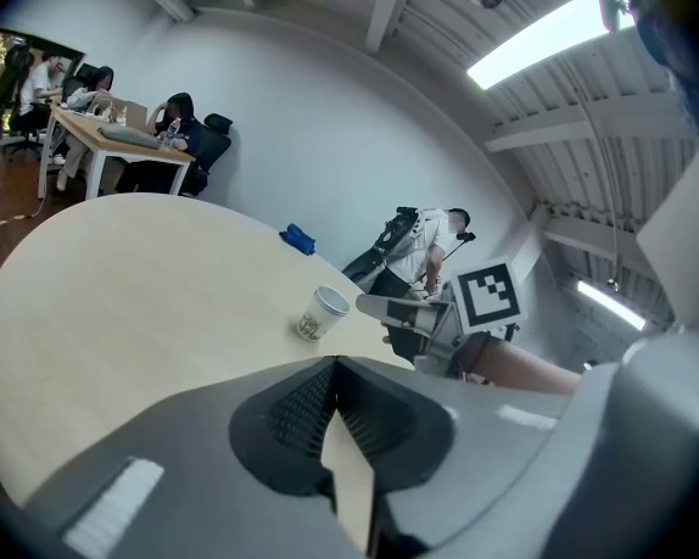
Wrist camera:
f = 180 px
cup pixel = 319,314
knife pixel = not visible
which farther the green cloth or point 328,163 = not in frame
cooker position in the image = cooker not visible
